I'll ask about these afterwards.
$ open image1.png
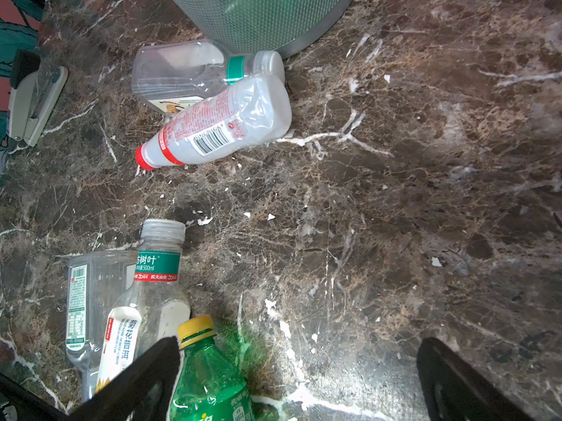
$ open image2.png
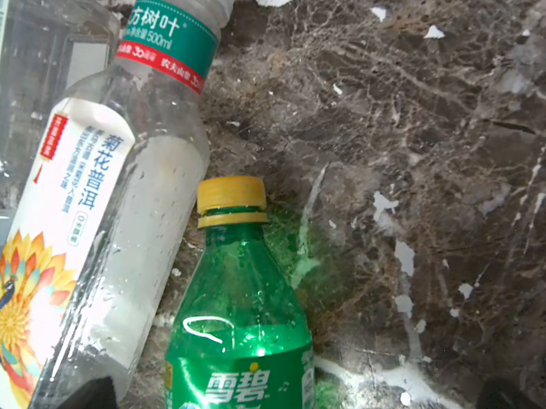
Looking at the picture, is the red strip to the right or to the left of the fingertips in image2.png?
left
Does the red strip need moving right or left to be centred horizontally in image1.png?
right
